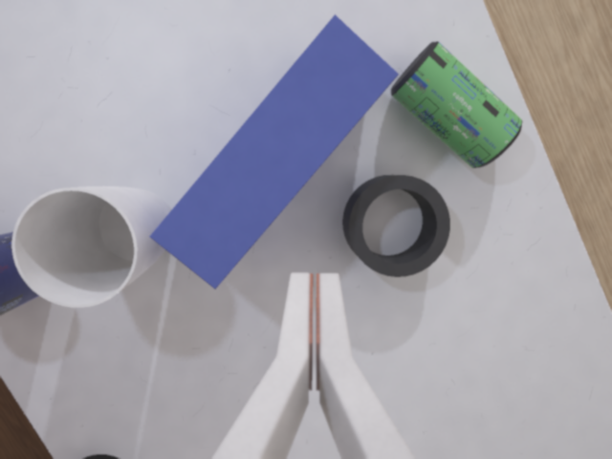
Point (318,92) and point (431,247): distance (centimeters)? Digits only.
20.4

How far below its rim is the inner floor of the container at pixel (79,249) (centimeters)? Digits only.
14.4

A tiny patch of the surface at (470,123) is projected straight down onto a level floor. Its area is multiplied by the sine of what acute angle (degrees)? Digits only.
67

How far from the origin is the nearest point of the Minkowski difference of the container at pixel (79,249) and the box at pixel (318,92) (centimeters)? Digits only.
0.6

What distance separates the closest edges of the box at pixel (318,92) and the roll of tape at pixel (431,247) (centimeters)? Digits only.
5.3

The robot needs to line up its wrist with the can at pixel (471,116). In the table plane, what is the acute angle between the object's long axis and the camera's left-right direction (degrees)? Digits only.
40

